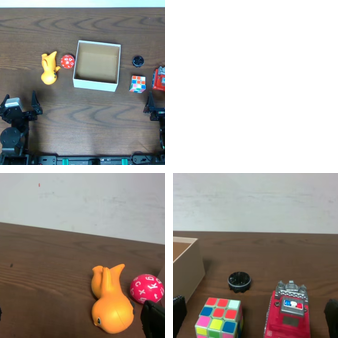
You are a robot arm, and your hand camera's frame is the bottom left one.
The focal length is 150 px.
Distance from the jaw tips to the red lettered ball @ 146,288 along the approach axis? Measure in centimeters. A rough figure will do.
17 centimeters
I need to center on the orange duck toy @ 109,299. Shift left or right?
right
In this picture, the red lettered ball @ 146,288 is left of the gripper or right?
right
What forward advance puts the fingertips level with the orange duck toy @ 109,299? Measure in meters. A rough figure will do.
0.12 meters
